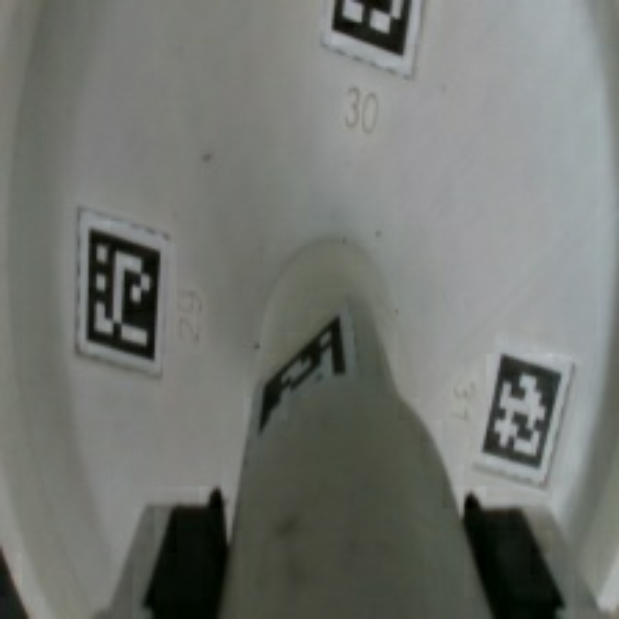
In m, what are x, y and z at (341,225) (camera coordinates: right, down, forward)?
(0.008, -0.013, 0.127)

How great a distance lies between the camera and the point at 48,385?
0.133 m

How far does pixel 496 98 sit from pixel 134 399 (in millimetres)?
117

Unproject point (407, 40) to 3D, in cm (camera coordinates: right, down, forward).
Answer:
(2.5, -4.0, 11.7)

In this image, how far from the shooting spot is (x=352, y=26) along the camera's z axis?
11.6cm

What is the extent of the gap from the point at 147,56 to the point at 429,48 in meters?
0.075

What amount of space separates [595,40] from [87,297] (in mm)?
147

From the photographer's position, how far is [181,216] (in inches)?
4.93

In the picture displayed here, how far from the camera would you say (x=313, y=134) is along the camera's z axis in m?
0.121

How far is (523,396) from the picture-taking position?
0.138m

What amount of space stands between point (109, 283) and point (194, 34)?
48 mm

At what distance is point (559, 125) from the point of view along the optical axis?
122mm

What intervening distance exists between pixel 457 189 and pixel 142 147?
0.089 metres

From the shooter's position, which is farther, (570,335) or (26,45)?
(570,335)

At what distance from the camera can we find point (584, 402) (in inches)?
5.45

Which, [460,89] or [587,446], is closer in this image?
[460,89]

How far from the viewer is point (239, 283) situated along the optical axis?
129 millimetres

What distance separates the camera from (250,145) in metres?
0.122

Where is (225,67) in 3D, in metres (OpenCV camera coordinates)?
(-0.024, -0.036, 0.118)

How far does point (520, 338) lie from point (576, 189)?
1.12 inches
